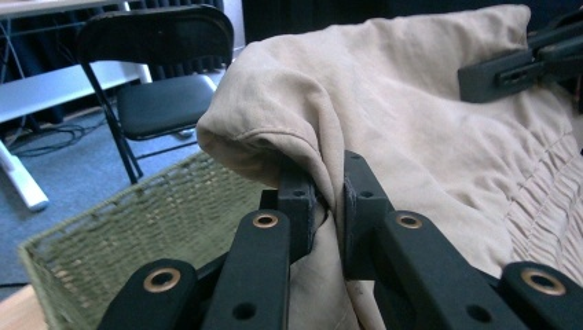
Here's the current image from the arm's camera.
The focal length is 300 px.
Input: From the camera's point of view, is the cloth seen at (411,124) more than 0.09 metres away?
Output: yes
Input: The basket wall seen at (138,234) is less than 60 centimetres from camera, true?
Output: yes
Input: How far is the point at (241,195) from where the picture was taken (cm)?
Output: Close to 44.5 centimetres.
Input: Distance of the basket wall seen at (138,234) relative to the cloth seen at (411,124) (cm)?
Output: ~30.9 centimetres
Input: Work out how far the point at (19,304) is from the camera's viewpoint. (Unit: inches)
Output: Its depth is about 13.3 inches.
